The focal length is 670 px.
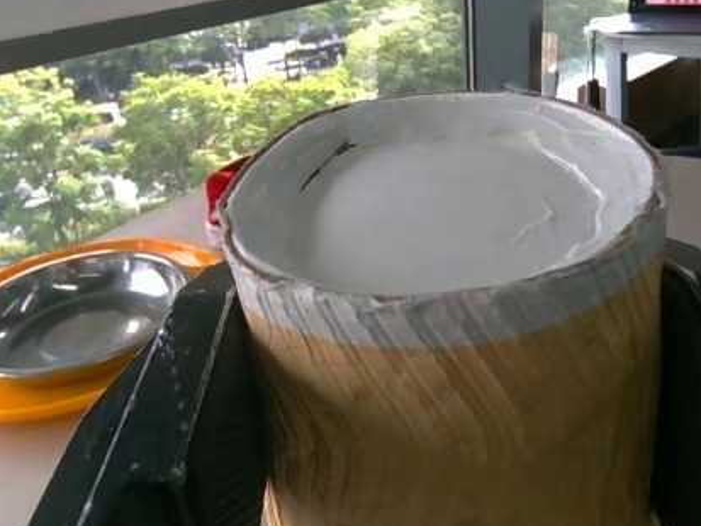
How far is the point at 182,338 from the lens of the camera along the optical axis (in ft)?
0.24

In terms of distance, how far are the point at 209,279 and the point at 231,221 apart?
1.1 centimetres

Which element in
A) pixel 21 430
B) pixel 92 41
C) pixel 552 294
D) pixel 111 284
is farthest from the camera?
pixel 92 41

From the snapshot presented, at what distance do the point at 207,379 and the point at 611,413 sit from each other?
41 millimetres

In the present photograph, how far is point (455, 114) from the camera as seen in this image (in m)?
0.10

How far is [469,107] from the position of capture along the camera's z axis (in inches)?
3.87

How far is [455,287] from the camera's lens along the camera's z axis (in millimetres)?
63

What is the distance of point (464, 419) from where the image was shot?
2.53 inches

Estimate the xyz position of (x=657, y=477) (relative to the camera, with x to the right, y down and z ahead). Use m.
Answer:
(0.035, 0.024, 0.075)

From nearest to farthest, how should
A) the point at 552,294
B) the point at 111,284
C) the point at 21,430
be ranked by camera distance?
the point at 552,294 → the point at 21,430 → the point at 111,284

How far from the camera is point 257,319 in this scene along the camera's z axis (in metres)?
0.07

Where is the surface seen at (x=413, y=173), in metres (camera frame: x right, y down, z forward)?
(0.008, -0.012, 0.089)

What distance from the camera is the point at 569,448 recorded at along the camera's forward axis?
6.7cm

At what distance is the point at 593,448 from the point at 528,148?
0.04 meters

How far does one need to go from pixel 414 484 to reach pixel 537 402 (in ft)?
0.05

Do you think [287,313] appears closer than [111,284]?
Yes

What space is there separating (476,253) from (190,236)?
0.52m

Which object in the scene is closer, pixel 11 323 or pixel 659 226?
pixel 659 226

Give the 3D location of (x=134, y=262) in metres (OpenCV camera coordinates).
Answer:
(-0.157, -0.001, 0.497)

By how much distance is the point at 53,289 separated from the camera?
475 millimetres

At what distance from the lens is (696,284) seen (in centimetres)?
7.0

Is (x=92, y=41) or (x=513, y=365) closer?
(x=513, y=365)

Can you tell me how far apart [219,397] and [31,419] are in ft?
1.18
